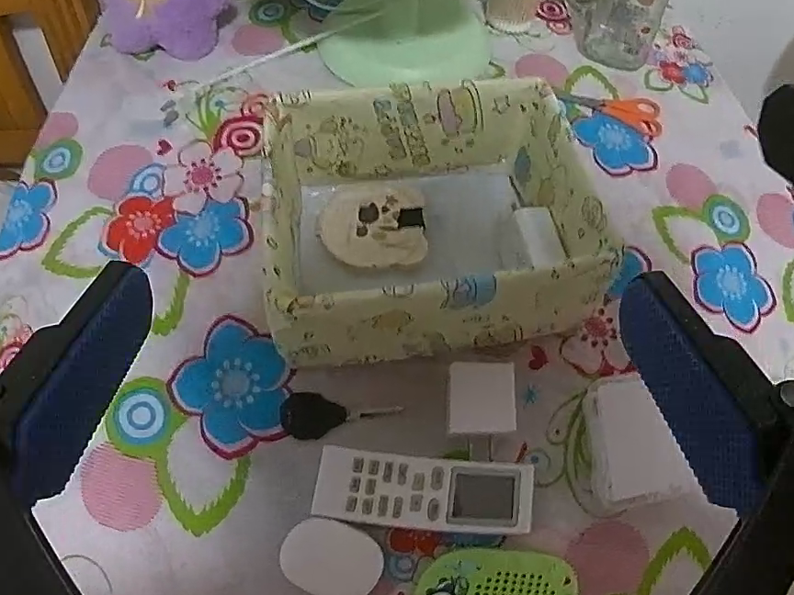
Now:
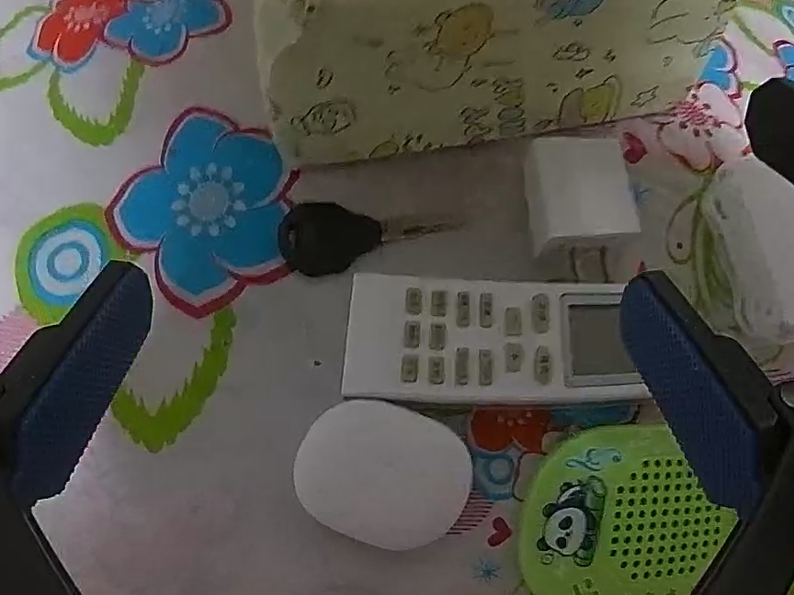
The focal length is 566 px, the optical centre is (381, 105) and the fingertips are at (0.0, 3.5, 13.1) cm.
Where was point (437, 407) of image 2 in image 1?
[368, 525]
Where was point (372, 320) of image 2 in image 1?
[332, 474]
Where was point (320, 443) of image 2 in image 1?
[295, 540]
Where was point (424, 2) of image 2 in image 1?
[364, 311]
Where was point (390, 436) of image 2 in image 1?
[337, 539]
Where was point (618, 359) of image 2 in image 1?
[488, 509]
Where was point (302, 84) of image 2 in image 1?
[294, 338]
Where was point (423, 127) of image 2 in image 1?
[376, 352]
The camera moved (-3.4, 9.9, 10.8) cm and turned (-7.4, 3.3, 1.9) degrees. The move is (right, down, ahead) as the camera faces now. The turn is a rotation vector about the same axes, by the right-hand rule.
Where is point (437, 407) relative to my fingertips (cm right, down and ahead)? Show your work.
In image 1: (368, 525)
Lens distortion: large, but it has little effect on this depth
Without the rotation = (368, 525) rotated by (7.4, -3.3, -1.9) degrees = (349, 422)
Shift in x = 349 - 437 = -88 px
Pixels from centre = 349 - 381 = -32 px
Depth = (focal length · move right - pixels from centre · move ahead) / shift = (566 · (-3.4) - (-32) · 10.8) / (-88) = (-1924.4 - (-345.6)) / (-88) = -1578.8 / (-88) = 17.9 cm
Right of the camera ≈ 2.0 cm
Down from the camera ≈ 10.7 cm
Offset = (right, down, depth) - fingertips = (2.0, 10.7, 17.9) - (0.0, 3.5, 13.1) = (2.0, 7.2, 4.8) cm
Would closing now pinch that exact spot? no
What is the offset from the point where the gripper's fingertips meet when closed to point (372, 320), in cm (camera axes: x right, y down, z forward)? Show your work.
In image 1: (332, 474)
Lens distortion: too large to triangulate
Depth by eye ≈ 18.0 cm
Right of the camera ≈ -0.3 cm
Down from the camera ≈ 7.2 cm
Offset = (right, down, depth) - fingertips = (-0.3, 7.2, 18.0) - (0.0, 3.5, 13.1) = (-0.3, 3.7, 4.9) cm
Would closing now pinch that exact spot? no
